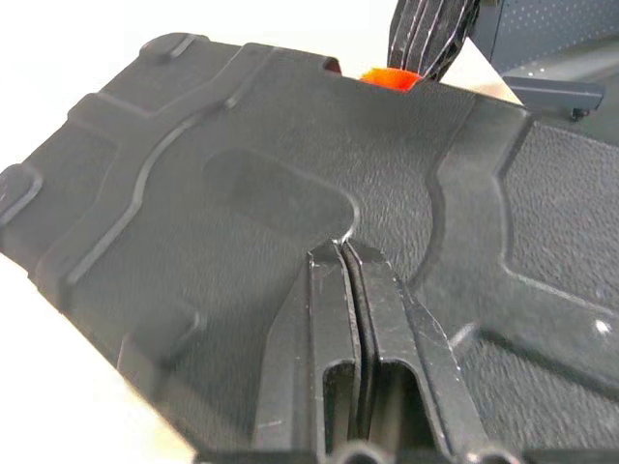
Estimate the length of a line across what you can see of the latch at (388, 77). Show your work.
Actual size ≈ 1.8 cm
Edges: (366, 73), (414, 82)
Size in the image = √((414 - 366)² + (82 - 73)²) = 49 px
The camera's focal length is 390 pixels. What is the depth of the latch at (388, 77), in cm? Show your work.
Depth = focal length · actual size / size in the image = 390 · 1.8 / 49 = 14.3 cm
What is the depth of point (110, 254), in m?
0.147
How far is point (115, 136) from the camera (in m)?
0.175
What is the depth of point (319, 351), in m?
0.061
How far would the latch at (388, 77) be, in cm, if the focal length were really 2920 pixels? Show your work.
Depth = focal length · actual size / size in the image = 2920 · 1.8 / 49 = 107.3 cm
